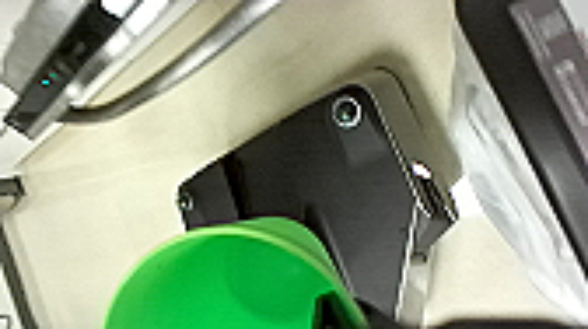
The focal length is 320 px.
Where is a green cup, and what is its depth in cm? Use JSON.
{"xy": [239, 274], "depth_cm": 16.9}
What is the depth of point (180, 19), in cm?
112.2
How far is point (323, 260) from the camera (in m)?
0.137
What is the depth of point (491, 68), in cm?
19.9
